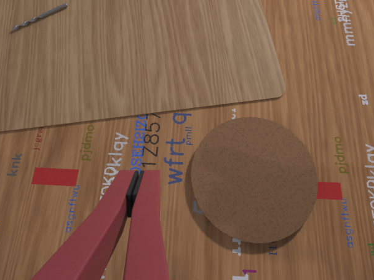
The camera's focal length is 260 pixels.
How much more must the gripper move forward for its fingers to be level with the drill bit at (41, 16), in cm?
The drill bit at (41, 16): 14.6 cm.
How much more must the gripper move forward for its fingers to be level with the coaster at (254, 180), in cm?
The coaster at (254, 180): 5.2 cm.
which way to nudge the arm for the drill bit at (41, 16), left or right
The drill bit at (41, 16)? left.
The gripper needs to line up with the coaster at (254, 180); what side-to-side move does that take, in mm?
70 mm to the right, more or less.
